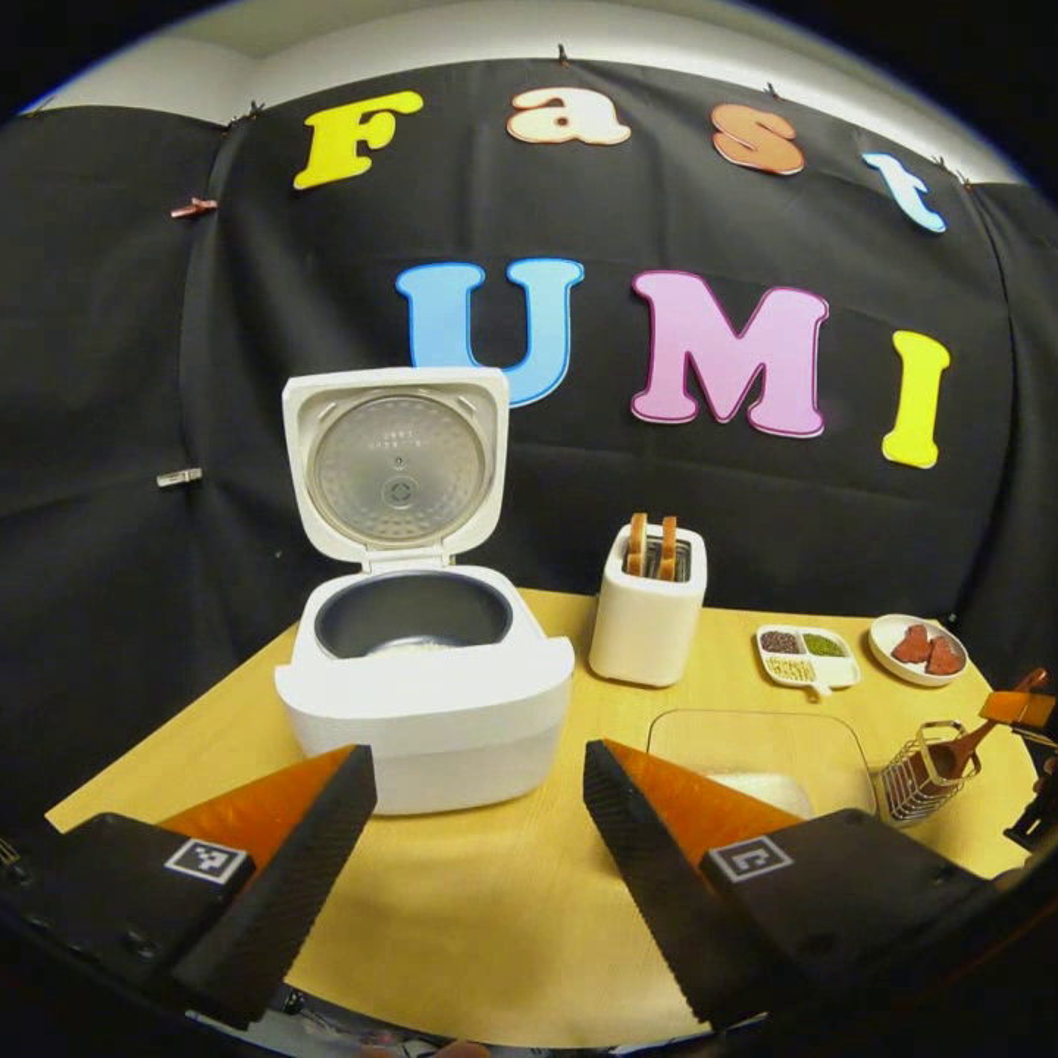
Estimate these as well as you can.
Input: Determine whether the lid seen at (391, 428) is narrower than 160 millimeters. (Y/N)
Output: N.
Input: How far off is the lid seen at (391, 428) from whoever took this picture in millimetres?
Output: Looks like 480 millimeters.
